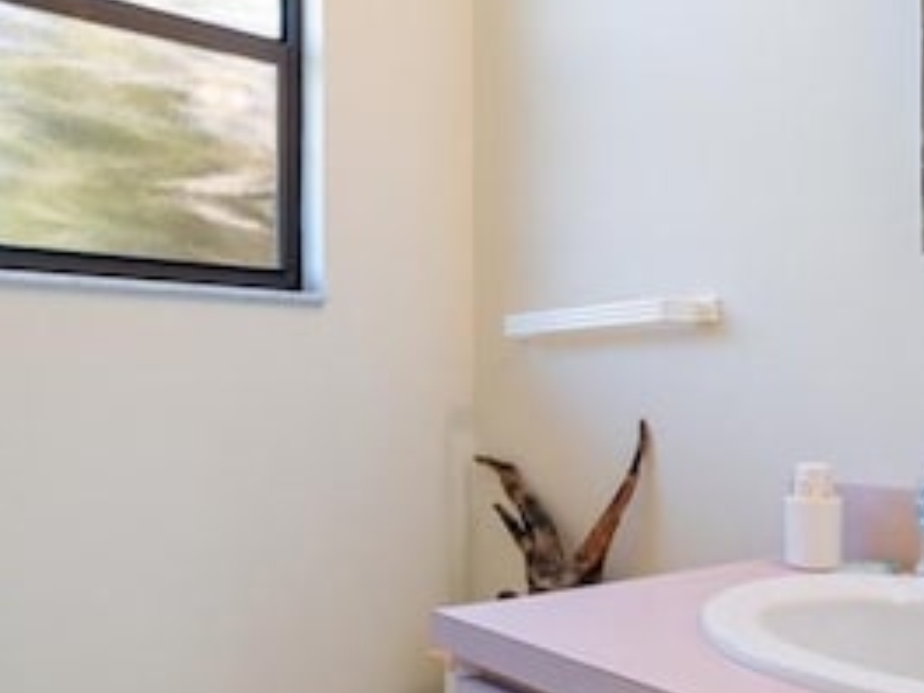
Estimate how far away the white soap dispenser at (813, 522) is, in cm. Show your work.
Opposite edges: (815, 461), (814, 571)
Real span ~ 14.2 cm
Apparent span = sqrt((815 - 814)**2 + (571 - 461)**2) = 110 px
Focal length ~ 890 px
Distance = focal length * real span / apparent span = 890 * 14.2 / 110 = 114.9 cm
